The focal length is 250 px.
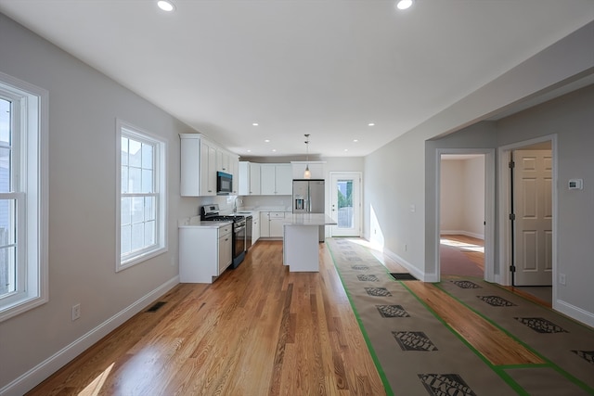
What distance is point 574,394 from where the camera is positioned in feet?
5.66

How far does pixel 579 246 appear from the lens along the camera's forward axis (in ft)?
9.19

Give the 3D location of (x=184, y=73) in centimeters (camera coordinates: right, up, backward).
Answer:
(-109, 121, -242)

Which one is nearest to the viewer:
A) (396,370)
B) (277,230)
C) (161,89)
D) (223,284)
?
(396,370)

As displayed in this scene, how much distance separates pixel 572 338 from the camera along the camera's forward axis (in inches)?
94.7

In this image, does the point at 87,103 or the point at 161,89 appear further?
the point at 161,89

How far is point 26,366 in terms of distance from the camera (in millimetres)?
1777

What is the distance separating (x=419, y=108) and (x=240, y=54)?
99.4 inches

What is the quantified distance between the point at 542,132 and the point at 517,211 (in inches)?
48.0

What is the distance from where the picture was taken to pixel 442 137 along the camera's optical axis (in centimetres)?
387

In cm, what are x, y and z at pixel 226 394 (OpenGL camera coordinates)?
(-49, -138, -175)

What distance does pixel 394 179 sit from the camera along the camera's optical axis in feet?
17.3

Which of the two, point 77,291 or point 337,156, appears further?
point 337,156

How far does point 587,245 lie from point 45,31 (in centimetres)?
537

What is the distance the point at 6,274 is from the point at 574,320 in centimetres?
529

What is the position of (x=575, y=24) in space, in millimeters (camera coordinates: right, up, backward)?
(1920, 1195, -1719)

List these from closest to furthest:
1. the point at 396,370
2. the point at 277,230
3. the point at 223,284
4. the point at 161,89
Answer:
1. the point at 396,370
2. the point at 161,89
3. the point at 223,284
4. the point at 277,230

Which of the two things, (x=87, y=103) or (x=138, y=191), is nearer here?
(x=87, y=103)

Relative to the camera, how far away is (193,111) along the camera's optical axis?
11.7 feet

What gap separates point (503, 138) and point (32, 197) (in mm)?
5583

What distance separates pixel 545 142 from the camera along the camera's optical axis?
10.8 feet

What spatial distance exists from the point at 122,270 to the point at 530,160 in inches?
227

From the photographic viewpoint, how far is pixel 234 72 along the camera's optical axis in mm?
2393
